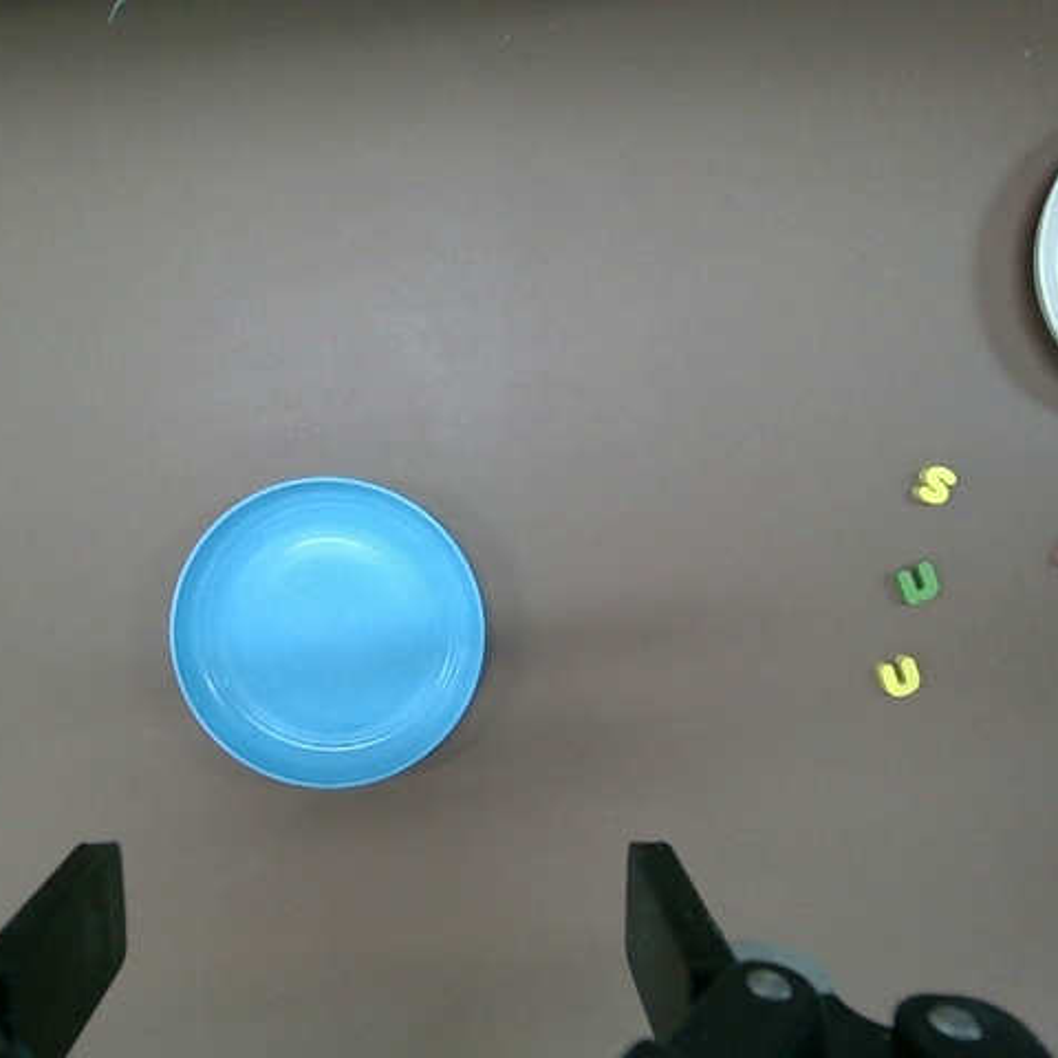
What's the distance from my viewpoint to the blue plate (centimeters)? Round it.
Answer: 55 cm.
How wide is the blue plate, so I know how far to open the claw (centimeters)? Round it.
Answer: 20 cm.
